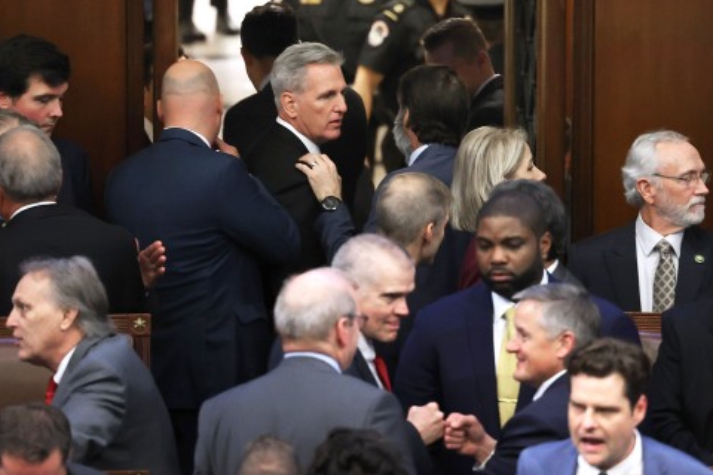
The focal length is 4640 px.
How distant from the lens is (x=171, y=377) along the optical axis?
16.9 m

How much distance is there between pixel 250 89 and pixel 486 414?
18958 mm

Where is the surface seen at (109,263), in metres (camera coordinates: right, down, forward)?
(-0.84, 0.09, 15.69)

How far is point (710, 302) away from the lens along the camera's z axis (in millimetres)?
15369

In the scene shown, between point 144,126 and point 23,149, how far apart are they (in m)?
3.87

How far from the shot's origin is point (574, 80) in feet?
65.3

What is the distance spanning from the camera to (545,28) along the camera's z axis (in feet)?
65.7

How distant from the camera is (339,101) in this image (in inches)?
690

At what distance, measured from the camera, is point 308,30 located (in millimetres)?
31643

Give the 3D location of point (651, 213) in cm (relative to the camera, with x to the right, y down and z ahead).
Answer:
(109, -9, 1722)

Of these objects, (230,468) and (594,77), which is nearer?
(230,468)

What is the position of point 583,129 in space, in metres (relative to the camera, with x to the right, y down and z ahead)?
(0.96, -0.46, 19.71)

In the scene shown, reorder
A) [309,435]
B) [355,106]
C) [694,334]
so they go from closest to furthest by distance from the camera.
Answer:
1. [309,435]
2. [694,334]
3. [355,106]

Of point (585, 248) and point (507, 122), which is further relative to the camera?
point (507, 122)

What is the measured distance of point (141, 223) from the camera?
16.9 metres

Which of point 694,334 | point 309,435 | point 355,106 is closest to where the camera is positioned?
point 309,435

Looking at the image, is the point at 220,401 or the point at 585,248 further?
the point at 585,248

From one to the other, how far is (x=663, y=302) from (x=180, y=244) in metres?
1.78

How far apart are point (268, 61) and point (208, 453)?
7.41 meters

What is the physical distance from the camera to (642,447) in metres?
12.5

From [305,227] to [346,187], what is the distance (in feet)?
6.25

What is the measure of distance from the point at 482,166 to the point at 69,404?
352cm

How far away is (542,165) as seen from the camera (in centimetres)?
2008
